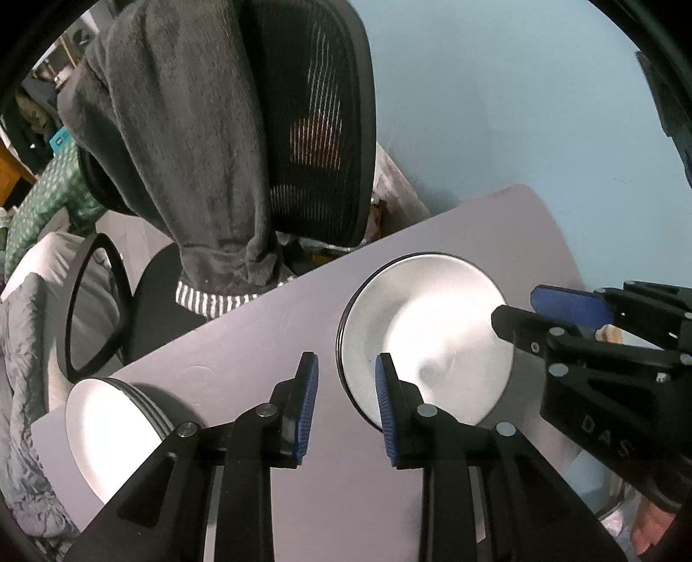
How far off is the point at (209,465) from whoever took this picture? 0.062 m
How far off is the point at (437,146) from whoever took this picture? 0.417 m
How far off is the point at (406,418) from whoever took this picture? 0.079 m
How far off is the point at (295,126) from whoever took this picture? 0.218 m
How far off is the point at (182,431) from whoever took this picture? 0.064 m
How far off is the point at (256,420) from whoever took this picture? 0.073 m
